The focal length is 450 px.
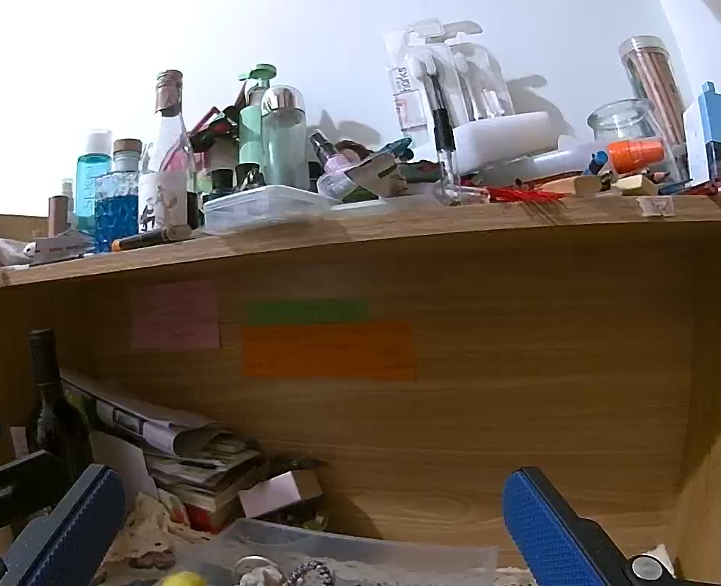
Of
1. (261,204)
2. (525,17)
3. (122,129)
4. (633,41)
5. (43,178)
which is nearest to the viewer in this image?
(261,204)

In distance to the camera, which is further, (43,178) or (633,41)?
(43,178)

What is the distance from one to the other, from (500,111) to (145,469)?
20.81 inches

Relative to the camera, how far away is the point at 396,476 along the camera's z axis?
1.610ft

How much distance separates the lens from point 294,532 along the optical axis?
1.282 feet

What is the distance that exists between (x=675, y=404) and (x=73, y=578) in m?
0.53

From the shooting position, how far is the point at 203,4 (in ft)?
1.85

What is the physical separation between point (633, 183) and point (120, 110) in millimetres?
695

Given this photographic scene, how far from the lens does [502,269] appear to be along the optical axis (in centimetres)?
45.4

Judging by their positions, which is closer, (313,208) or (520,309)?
(313,208)

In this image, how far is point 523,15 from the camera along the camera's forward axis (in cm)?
44.8

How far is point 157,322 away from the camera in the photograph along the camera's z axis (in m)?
0.57

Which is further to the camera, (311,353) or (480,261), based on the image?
(311,353)

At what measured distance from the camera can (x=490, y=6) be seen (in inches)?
18.04

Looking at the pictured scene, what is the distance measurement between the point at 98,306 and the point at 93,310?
0.01 meters

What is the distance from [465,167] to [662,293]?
29.4 cm

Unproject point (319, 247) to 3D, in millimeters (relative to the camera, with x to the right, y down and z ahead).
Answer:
(-27, -30, 295)

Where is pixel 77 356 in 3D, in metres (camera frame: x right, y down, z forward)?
(-0.410, 0.084, 0.560)

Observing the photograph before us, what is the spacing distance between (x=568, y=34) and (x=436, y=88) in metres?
0.20

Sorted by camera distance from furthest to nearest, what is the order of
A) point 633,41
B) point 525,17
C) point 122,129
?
point 122,129 → point 525,17 → point 633,41

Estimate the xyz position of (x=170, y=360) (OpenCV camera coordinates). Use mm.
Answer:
(-255, 87, 567)

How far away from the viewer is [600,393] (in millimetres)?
427

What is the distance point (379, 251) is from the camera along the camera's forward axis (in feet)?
1.15
